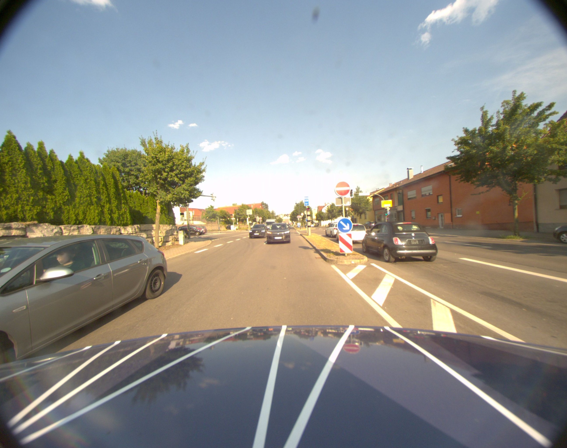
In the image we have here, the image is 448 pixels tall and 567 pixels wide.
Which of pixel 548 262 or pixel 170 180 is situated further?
pixel 170 180

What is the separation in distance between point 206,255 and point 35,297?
9.29m

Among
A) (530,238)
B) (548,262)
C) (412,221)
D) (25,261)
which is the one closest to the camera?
(25,261)

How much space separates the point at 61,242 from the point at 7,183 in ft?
7.28

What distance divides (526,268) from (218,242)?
61.3 feet

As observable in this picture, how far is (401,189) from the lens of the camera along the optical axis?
3407cm

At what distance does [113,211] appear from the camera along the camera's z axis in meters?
10.3

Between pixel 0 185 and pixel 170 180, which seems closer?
pixel 0 185

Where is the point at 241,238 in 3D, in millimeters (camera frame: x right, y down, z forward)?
(-5319, 1462, 24634)

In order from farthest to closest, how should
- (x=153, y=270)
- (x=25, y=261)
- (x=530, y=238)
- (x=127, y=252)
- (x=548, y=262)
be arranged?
(x=530, y=238)
(x=548, y=262)
(x=153, y=270)
(x=127, y=252)
(x=25, y=261)

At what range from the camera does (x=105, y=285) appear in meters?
3.15

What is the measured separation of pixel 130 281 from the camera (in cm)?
360

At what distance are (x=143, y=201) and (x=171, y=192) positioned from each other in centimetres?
419

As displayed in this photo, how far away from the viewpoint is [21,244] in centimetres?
601

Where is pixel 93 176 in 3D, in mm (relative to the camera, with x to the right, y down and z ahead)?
(-9002, -2342, 9372)

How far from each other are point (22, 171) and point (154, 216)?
9.31 m

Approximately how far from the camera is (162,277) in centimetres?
466

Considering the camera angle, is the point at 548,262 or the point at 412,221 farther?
the point at 412,221

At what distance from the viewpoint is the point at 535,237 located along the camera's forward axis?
13.0 meters

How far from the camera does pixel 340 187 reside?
302 inches

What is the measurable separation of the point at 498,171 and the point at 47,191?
23584mm

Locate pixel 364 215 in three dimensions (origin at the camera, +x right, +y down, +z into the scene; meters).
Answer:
(20.57, -2.87, 51.38)

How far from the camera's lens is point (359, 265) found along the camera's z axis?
705 centimetres
